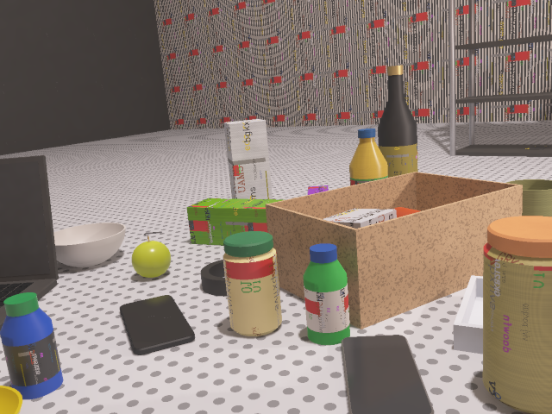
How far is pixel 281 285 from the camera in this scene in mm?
754

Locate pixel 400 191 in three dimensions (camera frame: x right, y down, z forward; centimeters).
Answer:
(20.9, -2.5, 88.0)

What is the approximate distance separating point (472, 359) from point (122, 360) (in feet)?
1.223

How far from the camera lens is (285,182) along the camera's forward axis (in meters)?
1.568

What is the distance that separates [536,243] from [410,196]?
1.626 feet

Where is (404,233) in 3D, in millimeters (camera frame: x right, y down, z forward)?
(152, 31, 622)

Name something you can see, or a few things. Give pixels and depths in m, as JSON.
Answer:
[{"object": "bowl", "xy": [90, 249], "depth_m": 0.890}, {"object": "jar", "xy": [252, 283], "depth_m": 0.593}, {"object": "box", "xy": [248, 159], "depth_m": 1.092}, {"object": "bottle", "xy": [30, 348], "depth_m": 0.513}]

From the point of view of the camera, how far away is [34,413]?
1.636ft

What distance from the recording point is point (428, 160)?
1731 mm

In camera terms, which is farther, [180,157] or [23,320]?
[180,157]

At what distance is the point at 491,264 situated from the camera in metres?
0.432

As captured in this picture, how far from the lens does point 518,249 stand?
409 mm

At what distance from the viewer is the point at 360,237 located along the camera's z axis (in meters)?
0.587

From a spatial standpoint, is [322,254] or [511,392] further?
[322,254]

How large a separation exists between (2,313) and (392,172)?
70.9 centimetres

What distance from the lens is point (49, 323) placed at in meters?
0.531

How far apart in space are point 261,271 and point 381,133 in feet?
1.740

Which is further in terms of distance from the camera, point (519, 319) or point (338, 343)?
point (338, 343)
